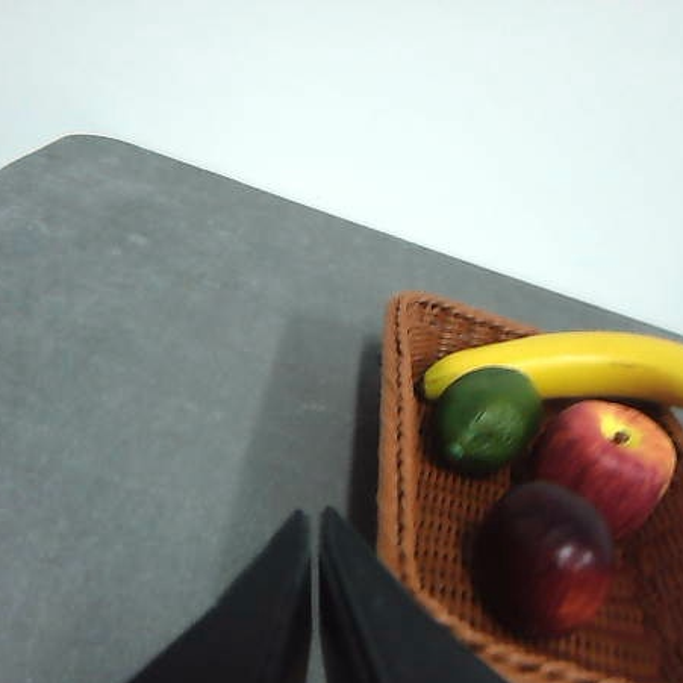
Prompt: In a frame centered on the green fruit at [489, 414] with image x pointing right, is the x coordinate of the red-and-yellow apple negative or positive?
Response: positive

Prompt: Shifting the red-and-yellow apple which way, right or left in the camera view, would widen the horizontal gap between it and the green fruit at [489, 414]?
Response: right

